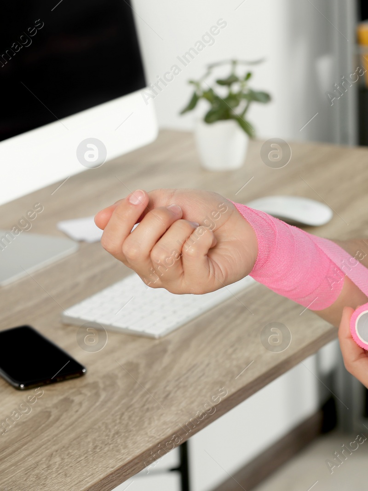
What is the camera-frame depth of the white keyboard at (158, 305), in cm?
160.1
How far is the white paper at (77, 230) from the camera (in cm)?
177.1
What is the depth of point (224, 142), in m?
1.96
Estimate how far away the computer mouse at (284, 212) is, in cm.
179.4
